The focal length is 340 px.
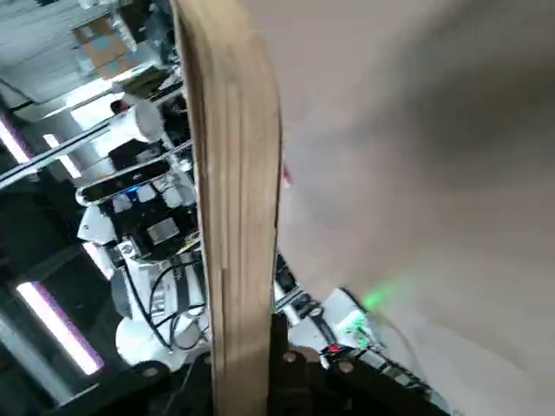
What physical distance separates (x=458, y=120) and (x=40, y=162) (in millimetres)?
1395

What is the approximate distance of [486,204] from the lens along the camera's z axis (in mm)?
397

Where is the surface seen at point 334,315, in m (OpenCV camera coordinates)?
(0.177, 0.337, 1.068)

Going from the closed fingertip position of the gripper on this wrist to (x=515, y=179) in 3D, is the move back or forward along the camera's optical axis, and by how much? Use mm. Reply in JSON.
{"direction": "forward", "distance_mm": 192}

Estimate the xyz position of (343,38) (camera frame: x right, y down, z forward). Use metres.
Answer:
(0.088, -0.232, 0.453)

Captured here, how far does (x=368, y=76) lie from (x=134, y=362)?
0.684m

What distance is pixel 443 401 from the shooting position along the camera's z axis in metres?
0.890

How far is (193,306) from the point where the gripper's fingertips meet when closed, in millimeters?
498

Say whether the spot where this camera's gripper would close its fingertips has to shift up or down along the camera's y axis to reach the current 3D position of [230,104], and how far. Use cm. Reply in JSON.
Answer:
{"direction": "up", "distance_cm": 7.7}

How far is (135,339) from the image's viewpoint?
65.2 centimetres

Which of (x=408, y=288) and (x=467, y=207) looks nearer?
(x=467, y=207)

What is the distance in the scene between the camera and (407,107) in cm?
42.3

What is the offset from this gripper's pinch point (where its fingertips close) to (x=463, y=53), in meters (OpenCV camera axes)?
(0.187, -0.205, 0.165)

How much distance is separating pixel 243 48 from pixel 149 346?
689 millimetres

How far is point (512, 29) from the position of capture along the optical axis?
0.276m

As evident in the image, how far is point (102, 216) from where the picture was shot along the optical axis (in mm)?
509

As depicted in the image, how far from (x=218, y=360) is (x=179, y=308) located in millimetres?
559

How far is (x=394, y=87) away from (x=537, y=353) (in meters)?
0.418

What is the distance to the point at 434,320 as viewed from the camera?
676 mm

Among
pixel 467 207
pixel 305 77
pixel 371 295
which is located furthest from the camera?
pixel 371 295

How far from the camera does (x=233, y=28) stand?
0.236 feet

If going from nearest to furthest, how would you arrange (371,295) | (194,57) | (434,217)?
(194,57), (434,217), (371,295)

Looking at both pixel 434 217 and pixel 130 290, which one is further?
pixel 130 290

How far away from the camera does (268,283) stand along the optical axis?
0.086 meters

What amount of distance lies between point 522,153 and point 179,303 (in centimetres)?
54.9

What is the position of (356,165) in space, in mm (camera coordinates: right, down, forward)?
(141, -79, 605)

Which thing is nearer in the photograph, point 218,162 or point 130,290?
point 218,162
